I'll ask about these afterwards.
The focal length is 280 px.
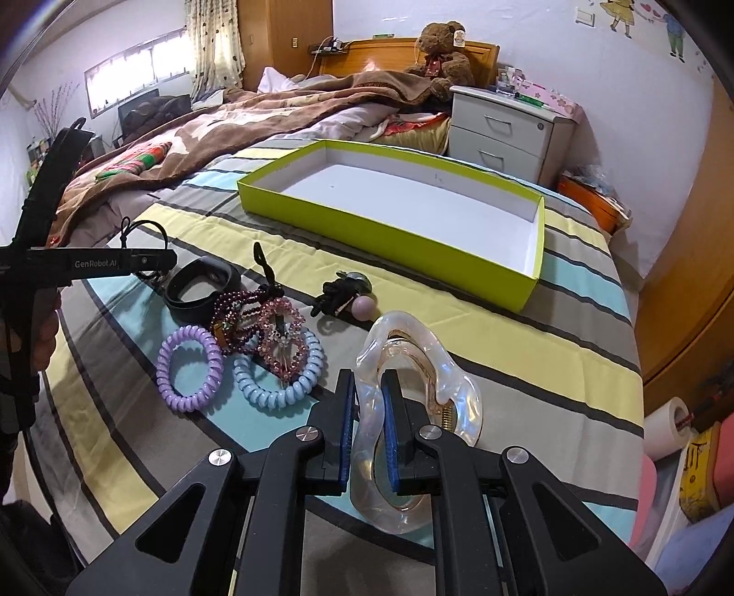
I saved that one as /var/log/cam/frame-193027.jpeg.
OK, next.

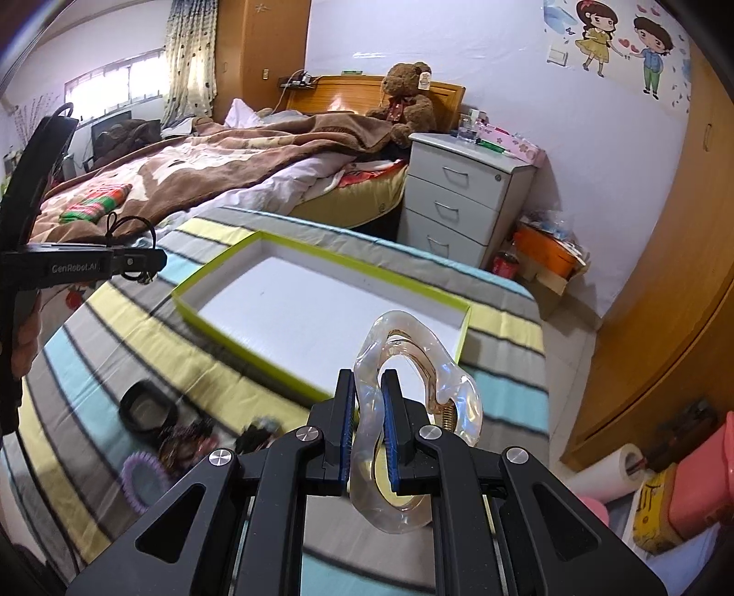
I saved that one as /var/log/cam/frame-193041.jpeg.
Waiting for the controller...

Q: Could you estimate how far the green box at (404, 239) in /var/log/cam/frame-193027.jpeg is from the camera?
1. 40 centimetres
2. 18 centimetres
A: 2.
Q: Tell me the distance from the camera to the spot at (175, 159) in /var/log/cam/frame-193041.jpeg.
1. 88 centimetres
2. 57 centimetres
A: 1.
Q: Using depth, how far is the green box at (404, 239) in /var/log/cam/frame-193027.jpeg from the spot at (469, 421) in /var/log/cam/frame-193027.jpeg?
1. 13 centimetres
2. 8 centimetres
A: 1.
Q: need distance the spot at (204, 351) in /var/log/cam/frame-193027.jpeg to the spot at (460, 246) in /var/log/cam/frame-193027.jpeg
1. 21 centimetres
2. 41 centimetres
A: 1.
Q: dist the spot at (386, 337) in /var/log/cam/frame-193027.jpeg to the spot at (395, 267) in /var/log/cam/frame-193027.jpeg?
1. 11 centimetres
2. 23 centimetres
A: 1.
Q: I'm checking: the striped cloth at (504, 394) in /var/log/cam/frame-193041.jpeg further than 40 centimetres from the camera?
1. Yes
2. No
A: 2.
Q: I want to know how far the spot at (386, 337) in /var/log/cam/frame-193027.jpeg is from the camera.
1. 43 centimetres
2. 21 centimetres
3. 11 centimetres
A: 3.
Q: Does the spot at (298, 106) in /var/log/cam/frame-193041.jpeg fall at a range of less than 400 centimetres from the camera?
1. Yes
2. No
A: 1.
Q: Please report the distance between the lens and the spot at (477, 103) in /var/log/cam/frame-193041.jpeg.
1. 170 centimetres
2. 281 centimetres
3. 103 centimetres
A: 3.
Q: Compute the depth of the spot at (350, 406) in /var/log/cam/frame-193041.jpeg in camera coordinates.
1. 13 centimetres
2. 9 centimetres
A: 2.
